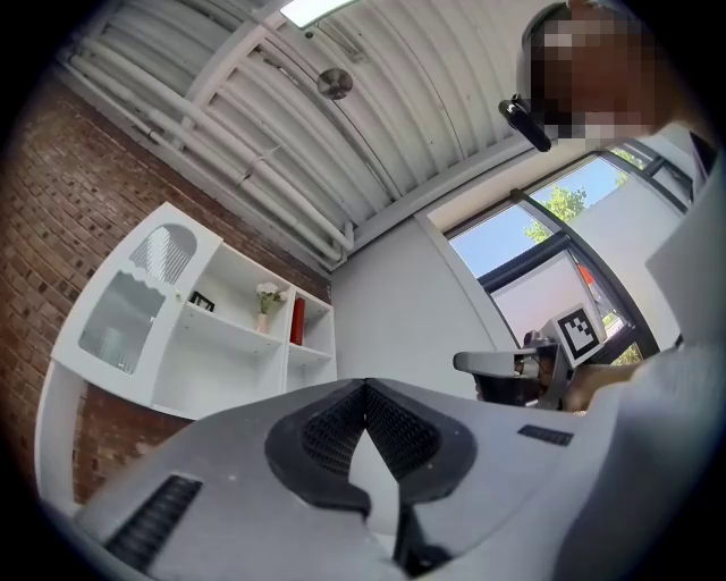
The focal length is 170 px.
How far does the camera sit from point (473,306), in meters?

Approximately 0.891 m.

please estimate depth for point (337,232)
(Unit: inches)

Depth: 54.5 in.

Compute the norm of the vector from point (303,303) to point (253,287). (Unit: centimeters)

Just about 29.4 cm.

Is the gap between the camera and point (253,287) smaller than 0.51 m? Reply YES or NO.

NO

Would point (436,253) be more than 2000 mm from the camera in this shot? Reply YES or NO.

NO

